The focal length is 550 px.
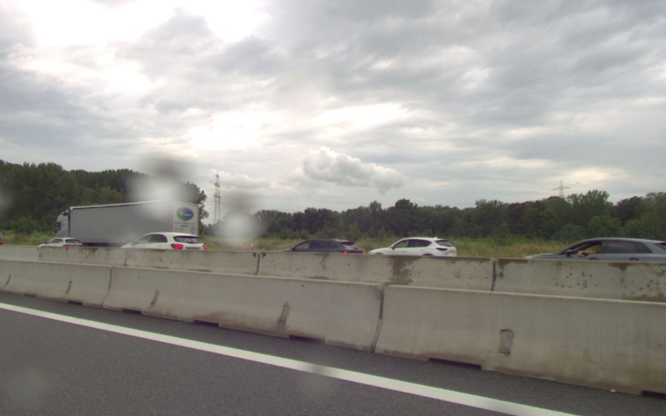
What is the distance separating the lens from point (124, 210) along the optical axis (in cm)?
4060

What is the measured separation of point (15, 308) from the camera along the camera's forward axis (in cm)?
1058

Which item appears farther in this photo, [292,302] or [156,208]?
[156,208]

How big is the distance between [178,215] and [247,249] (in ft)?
79.3

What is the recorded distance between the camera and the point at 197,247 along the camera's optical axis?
1908 cm

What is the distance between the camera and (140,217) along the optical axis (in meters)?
39.3

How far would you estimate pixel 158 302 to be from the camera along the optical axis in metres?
9.31

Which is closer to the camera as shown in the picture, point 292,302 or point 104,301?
point 292,302

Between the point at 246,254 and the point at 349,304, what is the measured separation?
765cm

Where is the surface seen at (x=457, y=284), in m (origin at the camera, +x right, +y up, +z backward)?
(2.37, -1.44, -10.85)

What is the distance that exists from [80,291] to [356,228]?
68.3 meters

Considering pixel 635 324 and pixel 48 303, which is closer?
pixel 635 324

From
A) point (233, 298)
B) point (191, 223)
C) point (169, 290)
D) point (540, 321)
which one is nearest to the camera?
point (540, 321)

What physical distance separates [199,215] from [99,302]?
93.6 feet

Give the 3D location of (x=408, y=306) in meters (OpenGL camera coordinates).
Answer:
(0.87, -1.12, -6.53)

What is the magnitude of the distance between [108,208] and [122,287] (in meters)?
34.5

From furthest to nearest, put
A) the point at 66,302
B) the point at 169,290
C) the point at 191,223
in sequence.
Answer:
the point at 191,223, the point at 66,302, the point at 169,290

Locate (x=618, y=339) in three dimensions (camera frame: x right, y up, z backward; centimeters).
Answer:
(259, -117, -530)

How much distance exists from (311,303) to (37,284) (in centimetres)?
785

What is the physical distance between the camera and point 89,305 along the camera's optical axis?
1034 cm

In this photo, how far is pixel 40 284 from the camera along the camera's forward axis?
11846 millimetres

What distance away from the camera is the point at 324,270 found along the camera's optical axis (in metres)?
12.8

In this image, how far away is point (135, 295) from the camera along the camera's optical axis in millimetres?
9696
